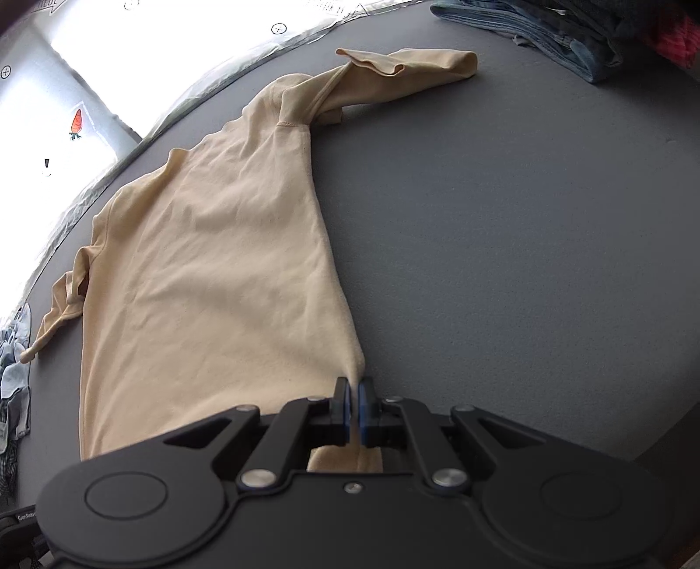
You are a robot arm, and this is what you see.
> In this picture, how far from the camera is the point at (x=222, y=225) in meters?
0.239 m
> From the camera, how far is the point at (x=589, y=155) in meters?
0.203 m
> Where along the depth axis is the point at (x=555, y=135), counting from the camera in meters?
0.221 m
